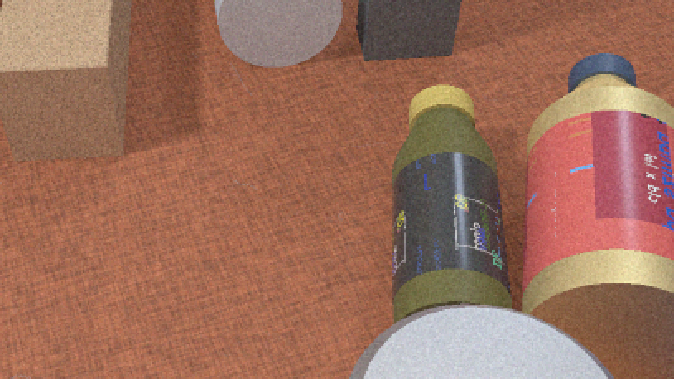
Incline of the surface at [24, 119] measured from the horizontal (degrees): 90
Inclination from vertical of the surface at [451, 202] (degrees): 85
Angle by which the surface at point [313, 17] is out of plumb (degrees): 0
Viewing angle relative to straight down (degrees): 43
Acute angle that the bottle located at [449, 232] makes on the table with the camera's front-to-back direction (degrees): 1
